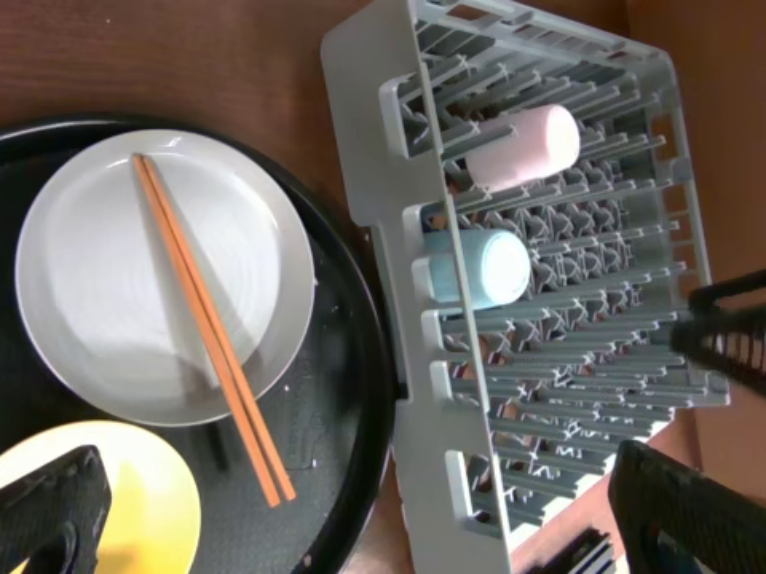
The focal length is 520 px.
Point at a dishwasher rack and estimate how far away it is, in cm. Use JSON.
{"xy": [544, 377], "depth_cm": 51.3}
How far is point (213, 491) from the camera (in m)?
0.344
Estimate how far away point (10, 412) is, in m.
0.281
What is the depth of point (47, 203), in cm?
29.2
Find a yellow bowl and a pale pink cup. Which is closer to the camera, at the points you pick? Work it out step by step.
Yellow bowl: pixel (150, 528), depth ≈ 30.0 cm
Pale pink cup: pixel (533, 153), depth ≈ 45.7 cm
Comparison: 30.0 < 45.7
Closer to the camera: yellow bowl
